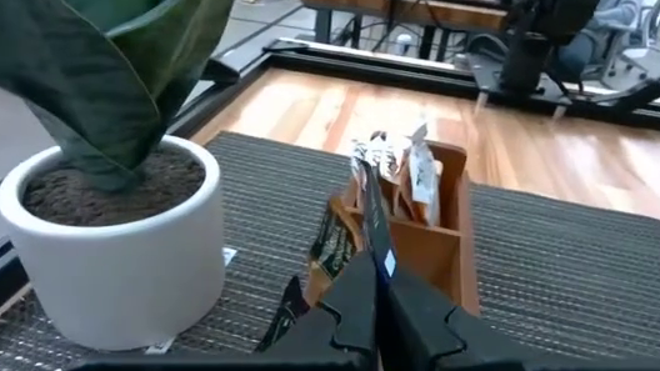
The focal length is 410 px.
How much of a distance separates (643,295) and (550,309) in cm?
7.8

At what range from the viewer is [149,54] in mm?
148

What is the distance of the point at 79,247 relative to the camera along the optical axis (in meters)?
0.162

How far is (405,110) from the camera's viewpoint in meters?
0.519

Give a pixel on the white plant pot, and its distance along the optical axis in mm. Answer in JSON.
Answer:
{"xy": [118, 240], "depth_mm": 164}

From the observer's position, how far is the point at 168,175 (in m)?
0.211

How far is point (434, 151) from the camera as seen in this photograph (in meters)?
0.285

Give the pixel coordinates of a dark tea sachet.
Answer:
(369, 207)

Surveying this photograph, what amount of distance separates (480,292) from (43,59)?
249mm

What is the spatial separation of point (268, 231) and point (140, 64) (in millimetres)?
159

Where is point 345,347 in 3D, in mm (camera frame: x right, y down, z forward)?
(2, 24, 58)

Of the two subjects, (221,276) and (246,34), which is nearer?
(221,276)

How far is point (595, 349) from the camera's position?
22.1 cm

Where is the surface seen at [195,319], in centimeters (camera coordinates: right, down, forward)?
(-7.2, 7.1, 21.5)

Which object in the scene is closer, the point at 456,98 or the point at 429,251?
the point at 429,251

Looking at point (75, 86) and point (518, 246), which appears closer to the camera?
point (75, 86)

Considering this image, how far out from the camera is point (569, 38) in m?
0.526

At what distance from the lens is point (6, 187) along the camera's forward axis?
180 mm

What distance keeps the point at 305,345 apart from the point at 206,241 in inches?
6.01
